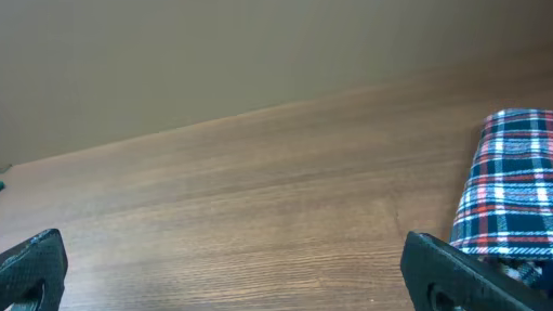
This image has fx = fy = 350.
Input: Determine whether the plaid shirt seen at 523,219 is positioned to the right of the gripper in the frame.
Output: yes
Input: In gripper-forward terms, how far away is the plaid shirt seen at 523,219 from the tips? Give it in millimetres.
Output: 127 mm along the approach axis.
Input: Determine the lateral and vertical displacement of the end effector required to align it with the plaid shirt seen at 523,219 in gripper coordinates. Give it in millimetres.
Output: It's 201 mm right and 98 mm down in the gripper's frame.
